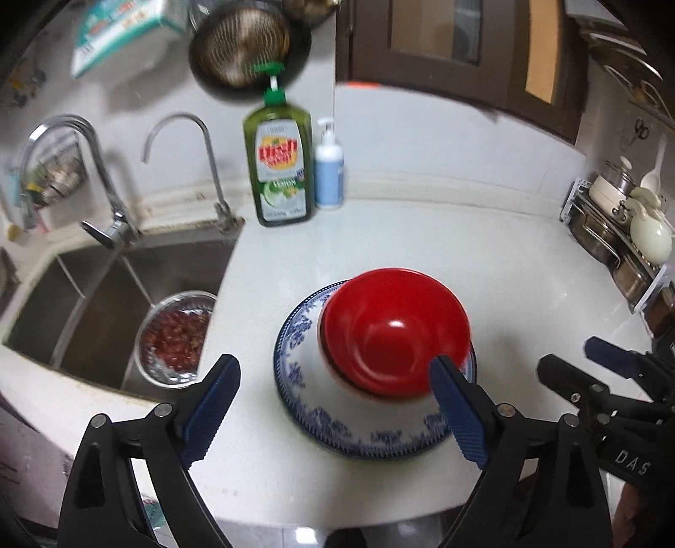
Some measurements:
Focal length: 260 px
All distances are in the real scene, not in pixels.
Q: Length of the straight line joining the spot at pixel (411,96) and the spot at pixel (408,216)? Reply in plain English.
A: The Euclidean distance from the spot at pixel (411,96) to the spot at pixel (408,216) measures 25.5 cm.
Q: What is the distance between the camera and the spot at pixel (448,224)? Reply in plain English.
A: From the lens, the spot at pixel (448,224) is about 49.5 cm away.
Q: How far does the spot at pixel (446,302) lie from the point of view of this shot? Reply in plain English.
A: The distance from the camera to the spot at pixel (446,302) is 21.6 cm.
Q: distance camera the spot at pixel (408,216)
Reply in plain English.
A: The camera is separated from the spot at pixel (408,216) by 50.3 cm.
